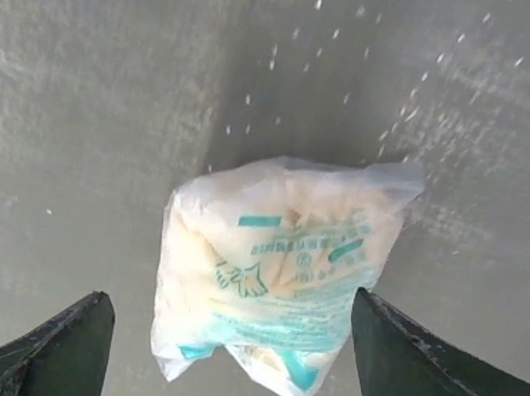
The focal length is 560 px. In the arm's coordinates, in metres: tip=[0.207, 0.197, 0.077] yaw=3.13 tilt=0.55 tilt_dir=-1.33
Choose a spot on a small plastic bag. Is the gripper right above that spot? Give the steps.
Small plastic bag: at (272, 244)
Spot straight below the gripper: (246, 261)
Offset right in the picture: about 0.008 m
Offset up in the picture: about 0.004 m
Picture right, in the arm's axes = (cos(yaw), sin(yaw)) = (cos(3.13), sin(3.13)) = (-1.000, 0.012)
Picture up, in the arm's axes = (-sin(yaw), cos(yaw)) = (-0.012, -1.000)
Move = offset right * picture right + offset up * picture up = 0.008 * (-1.000, 0.012) + 0.004 * (-0.012, -1.000) = (-0.008, -0.004) m
Goal = tip + move = (0.207, 0.197) + (-0.008, -0.004) = (0.199, 0.193) m
Length of the move = sqrt((-0.008)^2 + (-0.004)^2) = 0.009 m
Lined up (within 0.02 m)? 0.009 < 0.02, so yes
